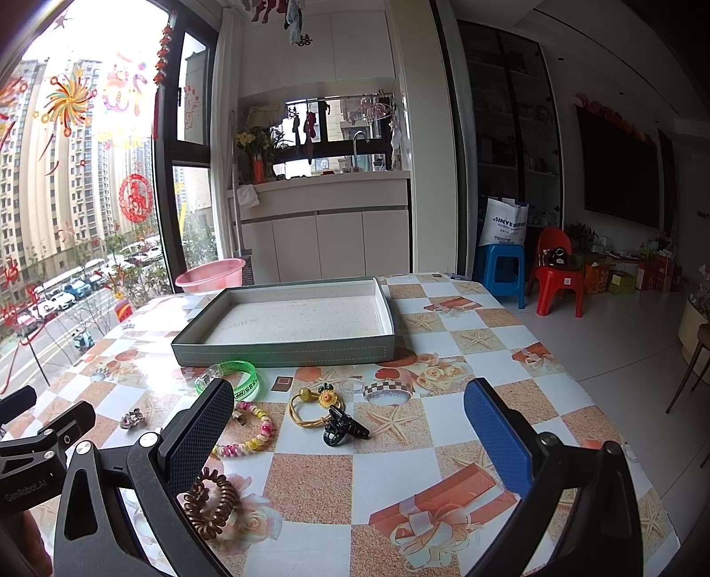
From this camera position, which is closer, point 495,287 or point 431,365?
point 431,365

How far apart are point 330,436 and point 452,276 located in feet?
1.548

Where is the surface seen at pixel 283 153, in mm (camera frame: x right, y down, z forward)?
(-482, -1117, 1786)

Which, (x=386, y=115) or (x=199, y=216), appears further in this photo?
(x=386, y=115)

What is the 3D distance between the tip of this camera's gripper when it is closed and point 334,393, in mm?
136

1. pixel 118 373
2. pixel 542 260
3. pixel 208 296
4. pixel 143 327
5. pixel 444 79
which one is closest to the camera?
pixel 118 373

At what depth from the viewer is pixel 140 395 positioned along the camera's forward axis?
254 mm

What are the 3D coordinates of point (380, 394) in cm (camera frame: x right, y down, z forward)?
(3.3, 9.1, 26.1)

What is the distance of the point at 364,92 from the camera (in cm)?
164.1

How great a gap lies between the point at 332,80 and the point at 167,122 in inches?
43.82

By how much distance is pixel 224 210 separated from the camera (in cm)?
159.6

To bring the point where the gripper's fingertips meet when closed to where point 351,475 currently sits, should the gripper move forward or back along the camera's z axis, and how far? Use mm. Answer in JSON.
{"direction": "forward", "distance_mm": 46}

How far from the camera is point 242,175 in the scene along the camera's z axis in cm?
162.1

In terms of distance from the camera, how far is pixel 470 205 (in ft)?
4.627

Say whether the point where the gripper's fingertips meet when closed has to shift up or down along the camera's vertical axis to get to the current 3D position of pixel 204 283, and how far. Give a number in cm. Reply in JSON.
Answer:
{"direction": "up", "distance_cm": 12.5}

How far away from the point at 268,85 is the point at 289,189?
2.866 feet

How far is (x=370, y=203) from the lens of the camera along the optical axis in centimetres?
157.0

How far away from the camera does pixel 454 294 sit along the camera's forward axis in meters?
0.478

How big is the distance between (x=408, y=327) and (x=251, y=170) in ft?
5.671

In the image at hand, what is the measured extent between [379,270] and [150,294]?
1.368m

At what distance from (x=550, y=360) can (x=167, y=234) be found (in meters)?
1.599

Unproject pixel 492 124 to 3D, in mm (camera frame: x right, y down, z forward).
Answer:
(1061, -1307, 1478)

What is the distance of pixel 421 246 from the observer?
1.541 metres

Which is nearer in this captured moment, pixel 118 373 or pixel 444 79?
pixel 118 373

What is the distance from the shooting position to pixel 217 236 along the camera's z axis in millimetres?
1661

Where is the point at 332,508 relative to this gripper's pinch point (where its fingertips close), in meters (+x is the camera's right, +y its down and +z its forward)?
(-0.012, 0.105, 0.019)

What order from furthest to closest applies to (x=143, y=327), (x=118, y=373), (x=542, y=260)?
(x=542, y=260), (x=143, y=327), (x=118, y=373)
